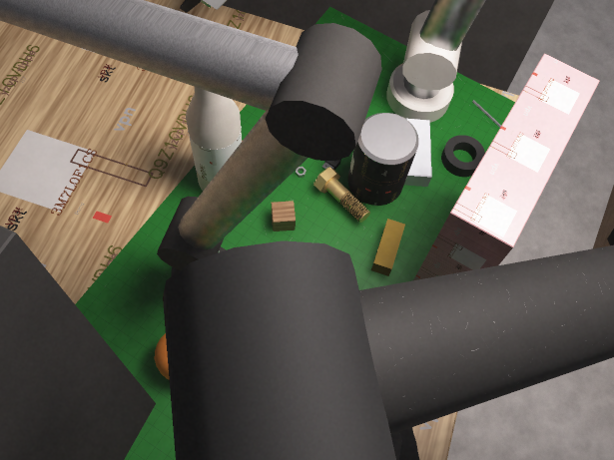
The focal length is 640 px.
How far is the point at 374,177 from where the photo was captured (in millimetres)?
772

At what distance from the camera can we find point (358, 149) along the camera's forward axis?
0.756 m

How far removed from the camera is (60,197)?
0.822m

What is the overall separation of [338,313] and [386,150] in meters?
0.486

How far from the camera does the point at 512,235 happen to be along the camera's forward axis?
1.671ft

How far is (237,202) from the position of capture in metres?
0.516

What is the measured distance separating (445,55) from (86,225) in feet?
1.614

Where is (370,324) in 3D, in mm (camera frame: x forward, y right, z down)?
(304, 30, 45)

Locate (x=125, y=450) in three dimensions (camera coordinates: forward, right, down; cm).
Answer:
(58.6, -16.4, 19.9)

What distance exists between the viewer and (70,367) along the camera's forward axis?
393 mm

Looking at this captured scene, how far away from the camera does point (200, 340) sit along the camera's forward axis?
0.277m

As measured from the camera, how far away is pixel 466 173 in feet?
2.807

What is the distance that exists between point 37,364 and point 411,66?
60.5 cm

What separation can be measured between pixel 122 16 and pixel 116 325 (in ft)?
1.411

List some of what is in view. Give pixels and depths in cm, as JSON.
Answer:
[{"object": "block", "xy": [283, 216], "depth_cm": 79.3}, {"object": "box", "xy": [511, 172], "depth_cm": 53.6}, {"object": "bolt", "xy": [340, 194], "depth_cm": 81.5}]
